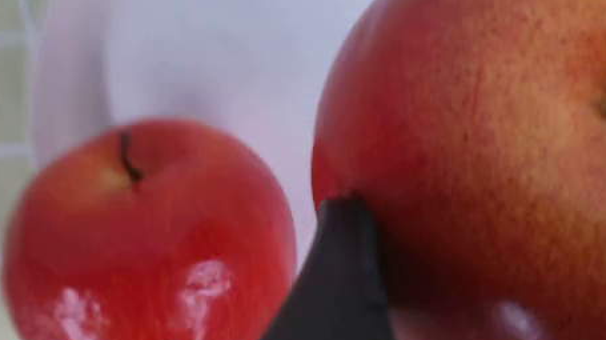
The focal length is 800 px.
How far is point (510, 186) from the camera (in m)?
0.10
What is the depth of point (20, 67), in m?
0.28
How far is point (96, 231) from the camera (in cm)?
20.1
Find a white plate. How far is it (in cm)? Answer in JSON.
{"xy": [209, 2], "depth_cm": 26.4}
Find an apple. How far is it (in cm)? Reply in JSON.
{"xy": [149, 248], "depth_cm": 19.6}
